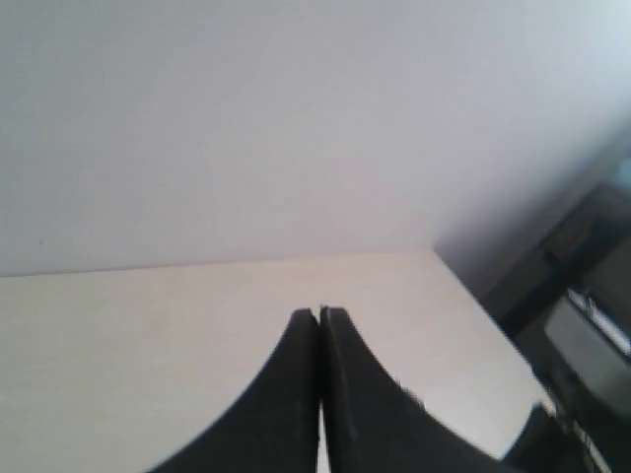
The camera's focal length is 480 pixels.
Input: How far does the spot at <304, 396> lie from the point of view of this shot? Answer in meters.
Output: 0.078 meters.
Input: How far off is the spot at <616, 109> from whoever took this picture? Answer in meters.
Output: 0.962 meters.
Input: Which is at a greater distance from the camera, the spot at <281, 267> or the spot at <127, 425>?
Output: The spot at <281, 267>.
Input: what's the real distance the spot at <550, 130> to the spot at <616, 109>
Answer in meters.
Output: 0.202 meters.
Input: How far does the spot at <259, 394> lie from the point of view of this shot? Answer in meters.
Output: 0.078 meters.
